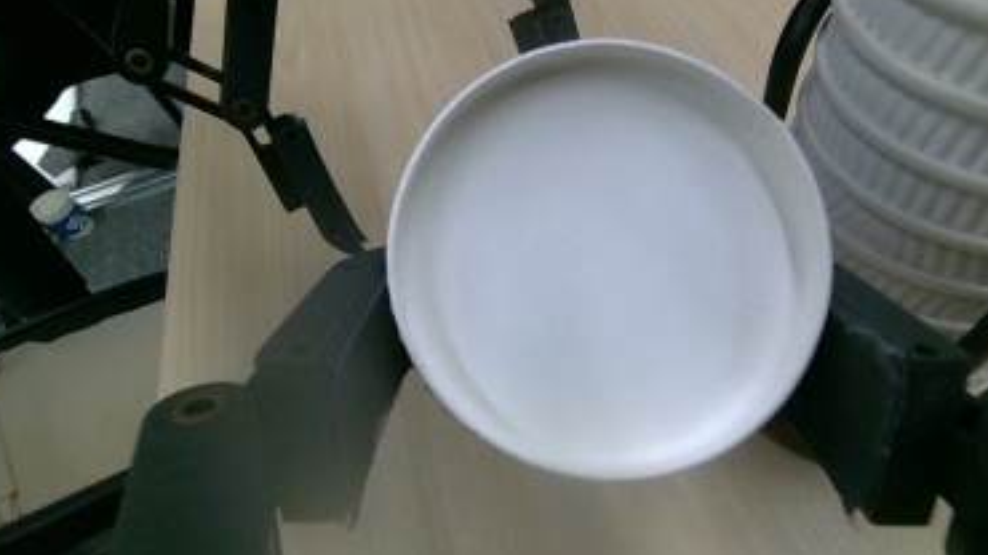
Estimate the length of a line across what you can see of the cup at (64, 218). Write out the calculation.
True size: about 10.9 cm
Opposite edges: (42, 196), (82, 235)
Size in pixels = sqrt((82 - 42)^2 + (235 - 196)^2) = 56 px
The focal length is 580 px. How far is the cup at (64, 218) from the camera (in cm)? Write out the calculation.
Depth = focal length * true size / size in pixels = 580 * 10.9 / 56 = 112.9 cm
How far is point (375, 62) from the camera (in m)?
0.360
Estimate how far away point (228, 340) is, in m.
0.248
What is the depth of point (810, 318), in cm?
7.7
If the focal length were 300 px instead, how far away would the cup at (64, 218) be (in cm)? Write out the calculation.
Depth = focal length * true size / size in pixels = 300 * 10.9 / 56 = 58.4 cm
